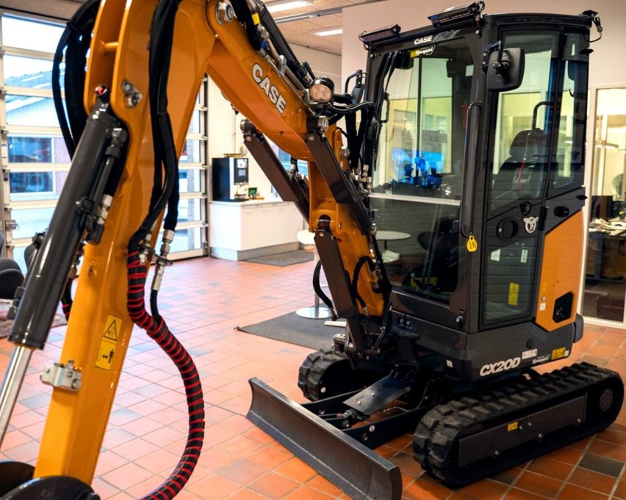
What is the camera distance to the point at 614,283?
268 inches

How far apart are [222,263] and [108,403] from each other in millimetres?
8072

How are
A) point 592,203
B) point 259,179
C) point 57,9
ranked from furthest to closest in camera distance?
point 259,179 → point 57,9 → point 592,203

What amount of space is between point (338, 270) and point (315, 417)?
0.83 meters

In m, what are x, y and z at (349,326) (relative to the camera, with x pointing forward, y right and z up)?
(3.54, 0.20, -0.43)

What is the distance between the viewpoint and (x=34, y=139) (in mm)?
8242

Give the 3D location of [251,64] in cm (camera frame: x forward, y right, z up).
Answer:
(243, -24, 72)

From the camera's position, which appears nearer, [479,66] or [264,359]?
[479,66]

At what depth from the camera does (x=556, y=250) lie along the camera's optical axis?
3.66 metres

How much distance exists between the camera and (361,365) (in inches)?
150

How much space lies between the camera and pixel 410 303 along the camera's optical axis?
3744 mm

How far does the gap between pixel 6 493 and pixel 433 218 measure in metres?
2.60

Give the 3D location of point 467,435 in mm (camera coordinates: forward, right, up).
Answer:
(3283, 807, -970)

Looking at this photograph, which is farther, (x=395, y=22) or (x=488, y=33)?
(x=395, y=22)

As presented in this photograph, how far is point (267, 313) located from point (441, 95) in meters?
3.74

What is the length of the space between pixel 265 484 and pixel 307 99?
1.98 m

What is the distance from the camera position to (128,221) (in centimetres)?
192

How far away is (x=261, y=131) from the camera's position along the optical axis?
2.91 meters

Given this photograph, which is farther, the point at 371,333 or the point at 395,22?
the point at 395,22

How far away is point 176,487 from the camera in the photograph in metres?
2.02

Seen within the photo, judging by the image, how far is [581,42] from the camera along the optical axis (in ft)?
11.8

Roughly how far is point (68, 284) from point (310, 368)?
250cm

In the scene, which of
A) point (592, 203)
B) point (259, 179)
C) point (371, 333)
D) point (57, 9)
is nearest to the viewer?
point (371, 333)
